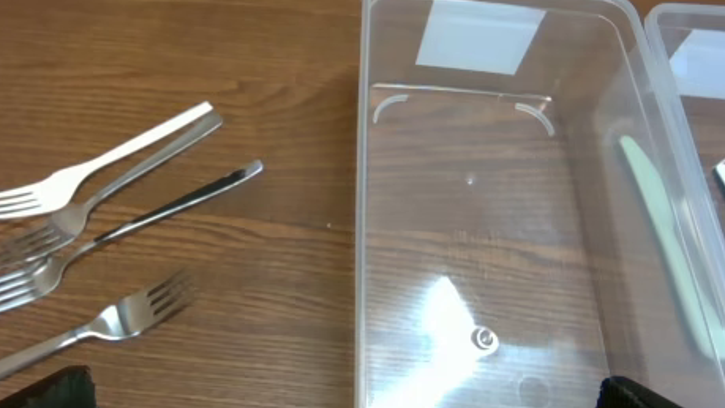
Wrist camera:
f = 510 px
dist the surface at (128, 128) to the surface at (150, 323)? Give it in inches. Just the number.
6.0

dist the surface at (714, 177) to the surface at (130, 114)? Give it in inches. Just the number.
18.0

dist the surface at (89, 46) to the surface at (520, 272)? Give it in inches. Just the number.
14.9

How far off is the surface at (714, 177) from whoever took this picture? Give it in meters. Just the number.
0.410

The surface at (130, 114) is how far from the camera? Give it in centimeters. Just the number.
38.3

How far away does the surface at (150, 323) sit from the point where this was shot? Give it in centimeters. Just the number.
31.0

